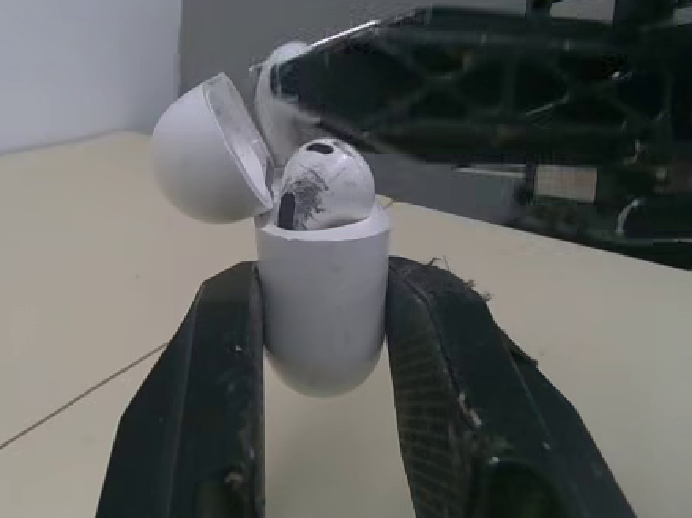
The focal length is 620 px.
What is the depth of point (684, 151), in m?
0.12
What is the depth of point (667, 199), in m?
0.12
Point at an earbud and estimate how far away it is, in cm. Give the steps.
Pixel: (328, 189)
Edge pixels: (281, 184), (372, 184)
Apparent size = 372 - 281 = 91 px
Physical size: about 1.3 cm
Distance from the camera = focal length * physical size / apparent size = 620 * 1.3 / 91 = 8.9 cm
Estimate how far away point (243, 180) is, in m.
0.09
